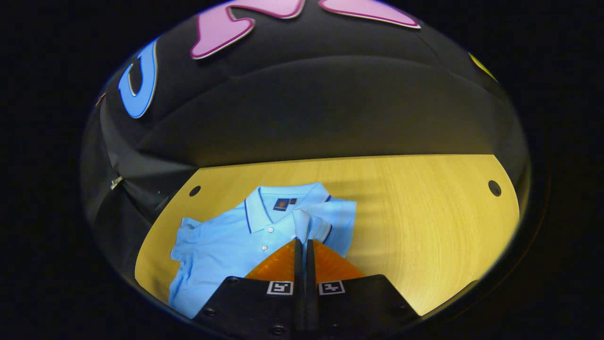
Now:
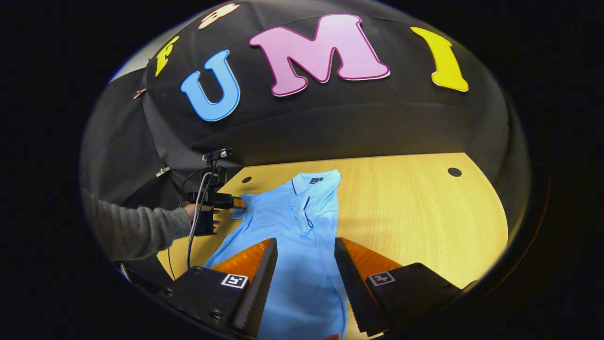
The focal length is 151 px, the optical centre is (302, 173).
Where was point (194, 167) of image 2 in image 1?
[144, 174]
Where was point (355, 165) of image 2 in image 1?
[351, 173]
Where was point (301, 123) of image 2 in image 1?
[247, 100]
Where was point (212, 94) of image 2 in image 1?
[135, 83]
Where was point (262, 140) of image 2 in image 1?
[198, 136]
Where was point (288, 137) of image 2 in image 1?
[231, 127]
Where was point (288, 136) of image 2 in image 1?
[232, 125]
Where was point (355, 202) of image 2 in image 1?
hidden
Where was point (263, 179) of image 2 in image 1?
[209, 193]
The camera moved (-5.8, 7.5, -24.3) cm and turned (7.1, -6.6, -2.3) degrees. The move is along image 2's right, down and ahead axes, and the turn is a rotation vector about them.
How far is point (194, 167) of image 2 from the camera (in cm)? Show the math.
In image 1: (144, 174)
Lens distortion: too large to triangulate
Depth by eye ~ 73.8 cm
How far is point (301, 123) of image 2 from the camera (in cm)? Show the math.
In image 1: (247, 100)
Lens distortion: too large to triangulate
Depth by eye ~ 49.3 cm
